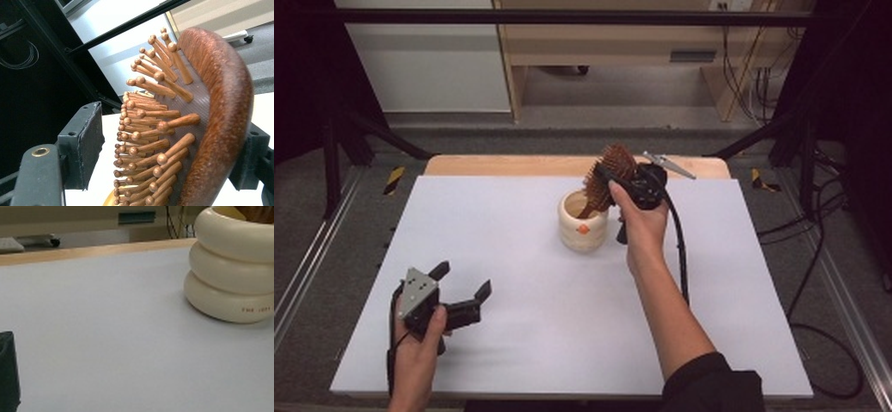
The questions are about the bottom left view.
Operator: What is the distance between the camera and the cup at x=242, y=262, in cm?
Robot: 28.3 cm
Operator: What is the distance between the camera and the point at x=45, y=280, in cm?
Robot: 36.3 cm
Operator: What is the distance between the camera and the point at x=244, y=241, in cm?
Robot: 26.9 cm
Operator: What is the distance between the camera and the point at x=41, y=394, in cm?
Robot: 20.9 cm
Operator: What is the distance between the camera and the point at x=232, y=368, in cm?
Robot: 25.5 cm
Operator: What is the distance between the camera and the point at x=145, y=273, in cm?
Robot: 40.8 cm
